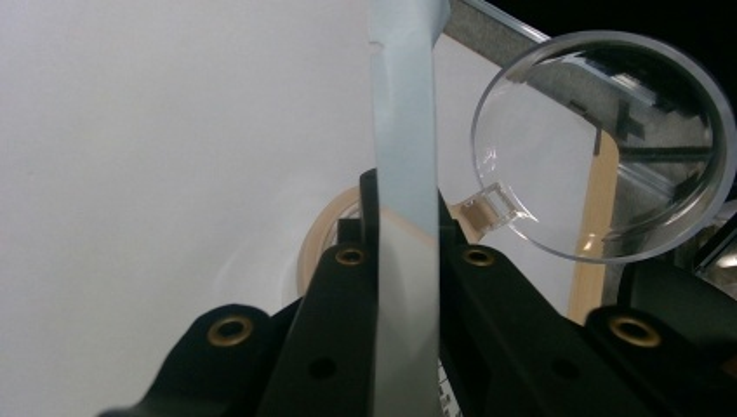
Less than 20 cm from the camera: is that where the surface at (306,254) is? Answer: yes
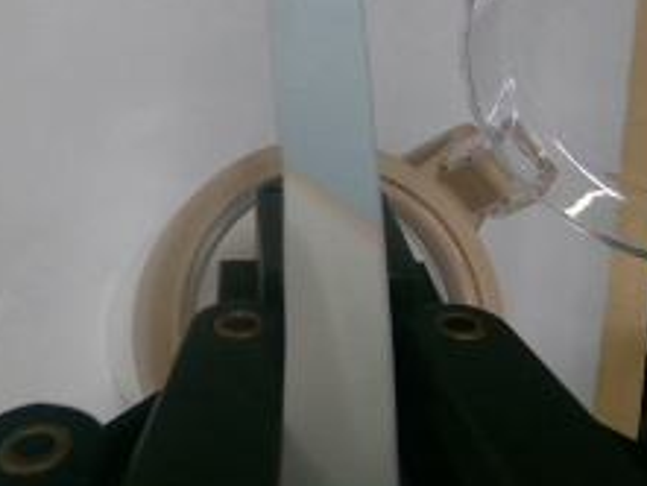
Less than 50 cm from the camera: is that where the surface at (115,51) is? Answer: yes
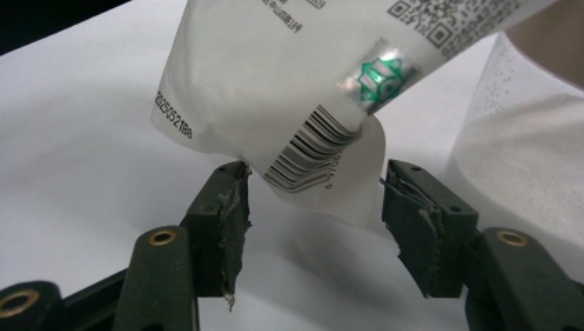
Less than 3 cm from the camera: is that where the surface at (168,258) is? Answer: no
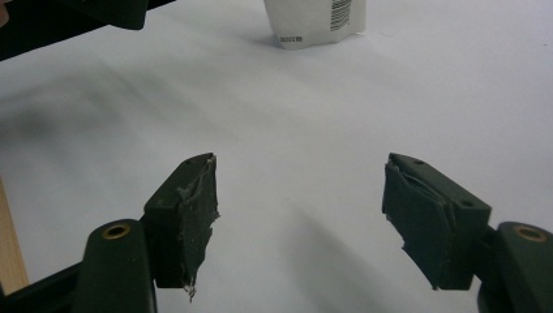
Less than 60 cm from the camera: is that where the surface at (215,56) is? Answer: yes
